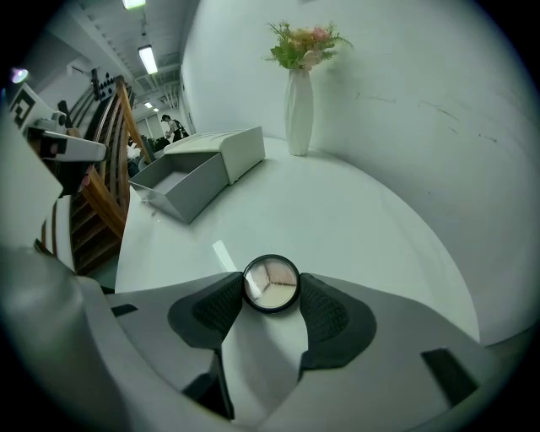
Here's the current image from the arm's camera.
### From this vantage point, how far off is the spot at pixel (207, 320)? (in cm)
The camera is 5.0 cm from the spot at pixel (207, 320).

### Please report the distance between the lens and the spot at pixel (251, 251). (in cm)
14.0 cm from the camera.

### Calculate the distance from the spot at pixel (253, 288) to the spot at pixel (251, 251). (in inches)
About 1.9 in.

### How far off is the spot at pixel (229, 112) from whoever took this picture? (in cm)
71.5 cm.

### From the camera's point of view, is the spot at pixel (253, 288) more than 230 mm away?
No

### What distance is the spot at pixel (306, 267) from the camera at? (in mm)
122 mm, roughly.

